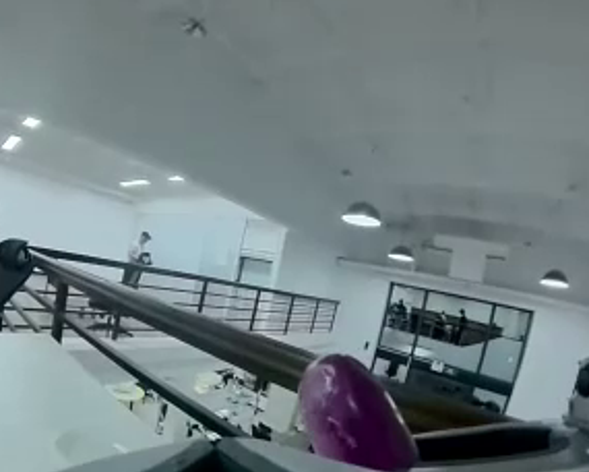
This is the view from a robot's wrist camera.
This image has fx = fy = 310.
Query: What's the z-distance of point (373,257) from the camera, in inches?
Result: 297.1 inches
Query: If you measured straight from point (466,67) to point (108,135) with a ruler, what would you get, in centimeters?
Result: 373.8 centimeters
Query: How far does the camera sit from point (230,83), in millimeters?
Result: 3628 millimeters
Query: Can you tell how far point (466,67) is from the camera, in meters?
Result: 3.191 meters
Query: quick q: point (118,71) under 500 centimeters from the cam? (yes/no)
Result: yes
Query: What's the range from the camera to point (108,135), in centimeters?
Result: 272.5 centimeters
